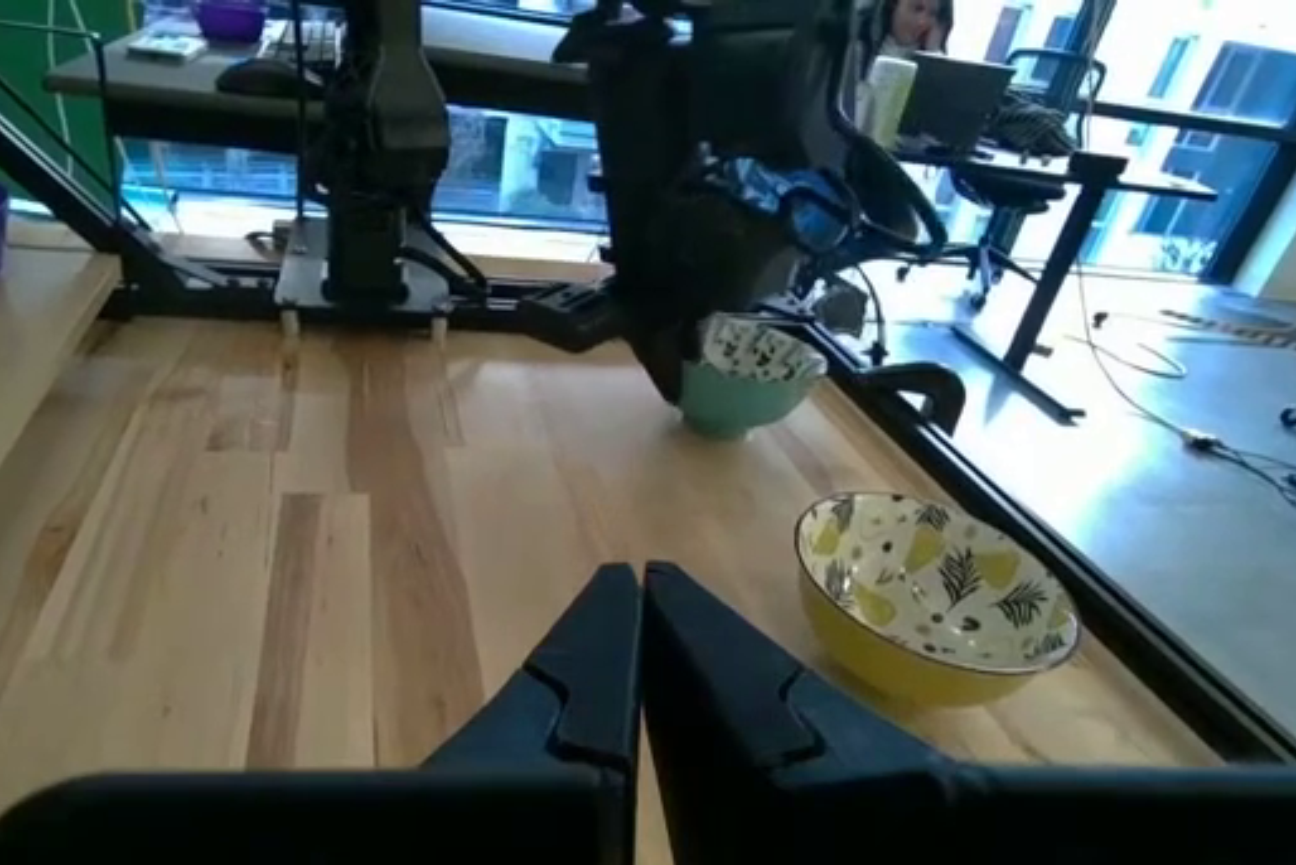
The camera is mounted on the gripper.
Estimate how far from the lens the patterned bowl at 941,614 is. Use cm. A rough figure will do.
39 cm

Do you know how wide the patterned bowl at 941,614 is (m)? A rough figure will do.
0.12 m

